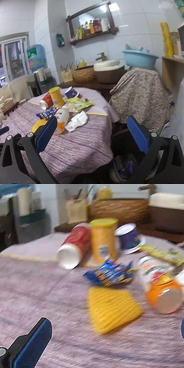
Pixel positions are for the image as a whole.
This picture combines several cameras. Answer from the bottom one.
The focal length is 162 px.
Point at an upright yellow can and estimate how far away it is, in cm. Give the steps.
Pixel: (103, 243)
Opposite edges: (91, 241), (116, 239)
Size in the image = sqrt((116 - 91)**2 + (241 - 239)**2) = 25 px
True size ~ 6.4 cm
Distance = focal length * true size / size in the image = 162 * 6.4 / 25 = 41.5 cm
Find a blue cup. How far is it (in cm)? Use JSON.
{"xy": [129, 239], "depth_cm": 46.4}
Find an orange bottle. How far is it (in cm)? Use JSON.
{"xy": [162, 291], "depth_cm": 23.6}
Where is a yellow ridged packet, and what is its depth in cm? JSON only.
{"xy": [113, 309], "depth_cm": 23.9}
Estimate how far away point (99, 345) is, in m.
0.209
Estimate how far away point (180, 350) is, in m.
0.194
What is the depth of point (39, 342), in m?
0.084
